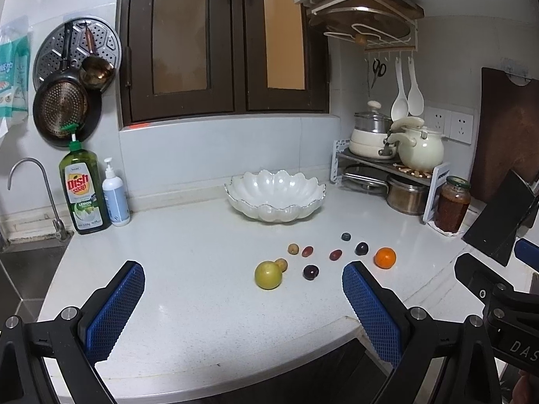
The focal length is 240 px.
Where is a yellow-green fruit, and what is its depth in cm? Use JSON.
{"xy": [268, 274], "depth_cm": 38.4}
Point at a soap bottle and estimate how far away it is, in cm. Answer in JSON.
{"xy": [80, 174], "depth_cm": 50.8}
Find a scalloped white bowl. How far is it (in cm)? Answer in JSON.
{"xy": [279, 197], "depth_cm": 74.7}
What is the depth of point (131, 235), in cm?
56.6
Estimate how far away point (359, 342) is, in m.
0.294
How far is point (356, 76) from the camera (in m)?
0.805
